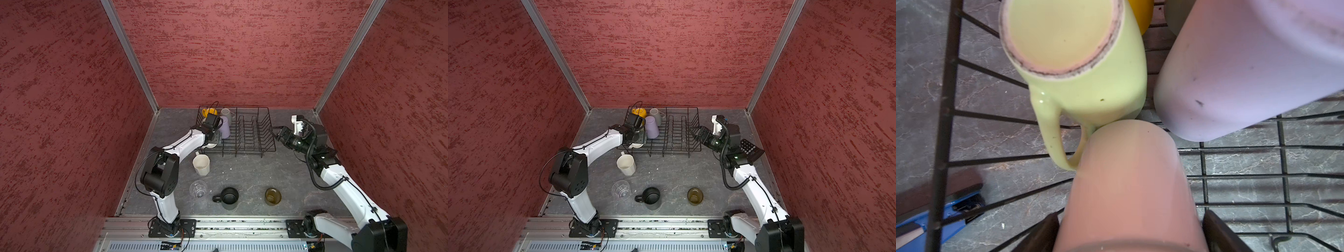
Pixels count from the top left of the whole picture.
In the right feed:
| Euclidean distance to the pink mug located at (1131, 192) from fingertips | 3.3 cm. |
